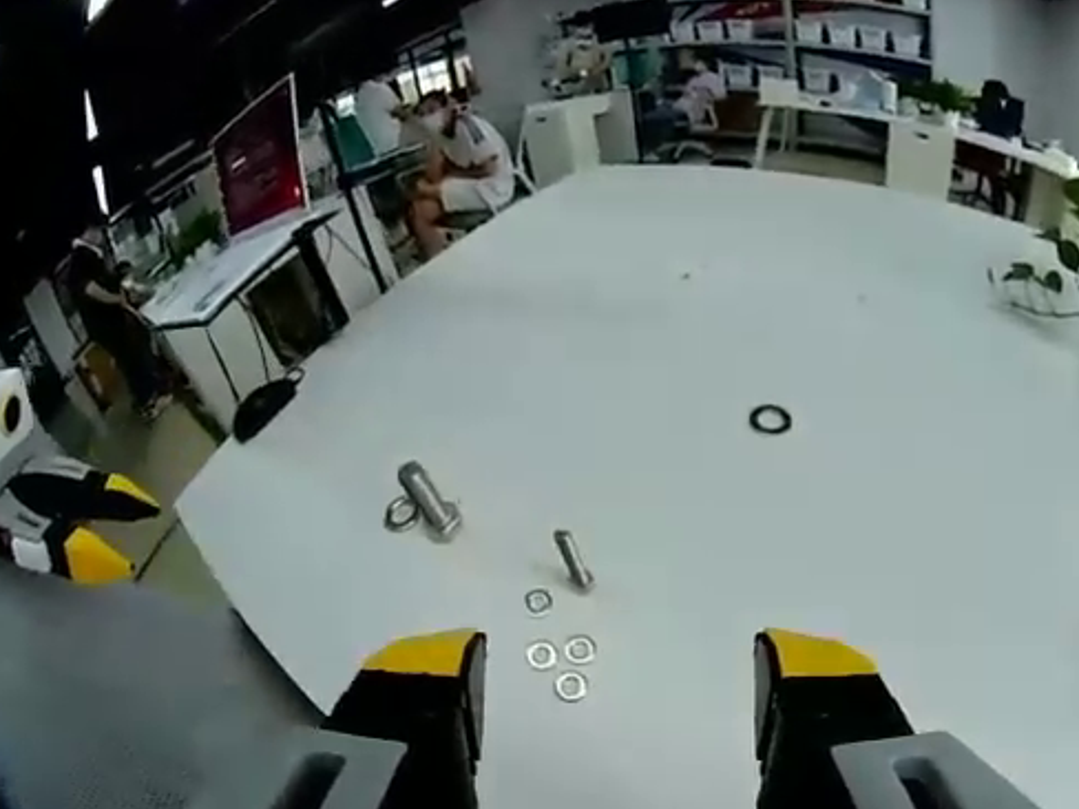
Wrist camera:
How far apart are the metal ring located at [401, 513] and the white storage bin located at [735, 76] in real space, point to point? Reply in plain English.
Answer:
A string stretched from the metal ring located at [401, 513] to the white storage bin located at [735, 76] would measure 239.8 inches.
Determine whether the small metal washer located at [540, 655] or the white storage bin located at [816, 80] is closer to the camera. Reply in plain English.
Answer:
Of the small metal washer located at [540, 655] and the white storage bin located at [816, 80], the one in front from the camera's view is the small metal washer.
